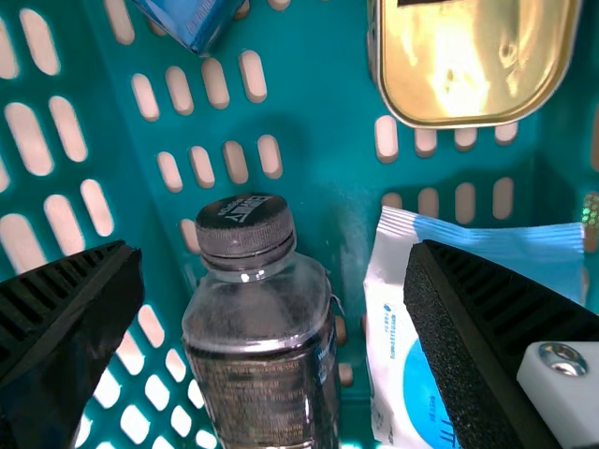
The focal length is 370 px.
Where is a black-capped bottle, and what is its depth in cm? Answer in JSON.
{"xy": [257, 319], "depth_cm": 14.4}
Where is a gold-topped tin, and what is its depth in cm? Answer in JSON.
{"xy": [477, 61], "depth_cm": 10.9}
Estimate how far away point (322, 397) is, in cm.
16.1
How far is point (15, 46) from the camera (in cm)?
12.8
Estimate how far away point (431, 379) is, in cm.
15.7
